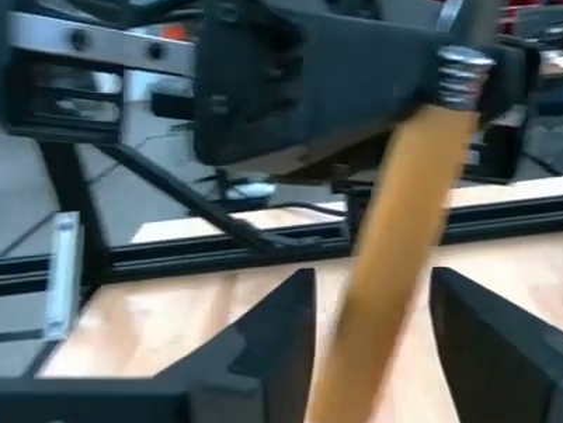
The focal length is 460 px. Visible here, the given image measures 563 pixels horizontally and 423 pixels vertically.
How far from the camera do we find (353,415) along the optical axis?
3.67 inches

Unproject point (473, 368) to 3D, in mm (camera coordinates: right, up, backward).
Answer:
(34, -28, -77)

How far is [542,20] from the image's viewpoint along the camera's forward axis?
228.1 cm

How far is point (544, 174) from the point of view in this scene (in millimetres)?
2757

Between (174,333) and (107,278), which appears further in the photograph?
(107,278)

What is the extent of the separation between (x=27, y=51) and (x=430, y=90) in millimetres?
110

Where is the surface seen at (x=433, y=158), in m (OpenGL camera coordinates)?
(0.027, 0.009, -0.078)

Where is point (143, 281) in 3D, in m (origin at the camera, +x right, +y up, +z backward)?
(-0.176, -0.091, -0.607)

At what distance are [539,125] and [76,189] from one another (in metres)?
3.189

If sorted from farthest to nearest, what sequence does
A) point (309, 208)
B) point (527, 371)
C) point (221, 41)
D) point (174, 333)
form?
point (309, 208)
point (174, 333)
point (221, 41)
point (527, 371)

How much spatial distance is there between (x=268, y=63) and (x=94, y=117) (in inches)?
2.28

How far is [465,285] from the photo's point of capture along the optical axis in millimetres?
89

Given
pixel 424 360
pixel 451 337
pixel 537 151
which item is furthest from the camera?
pixel 537 151

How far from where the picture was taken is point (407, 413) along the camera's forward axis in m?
0.347

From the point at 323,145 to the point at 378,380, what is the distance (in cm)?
5.2

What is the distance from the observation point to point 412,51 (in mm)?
76

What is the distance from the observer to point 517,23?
7.958 ft

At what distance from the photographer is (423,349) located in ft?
1.332

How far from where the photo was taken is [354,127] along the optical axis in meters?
0.090

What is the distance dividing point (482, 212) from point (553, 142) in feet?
9.709

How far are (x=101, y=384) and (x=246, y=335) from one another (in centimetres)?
3.6

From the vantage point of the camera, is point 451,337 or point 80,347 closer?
point 451,337
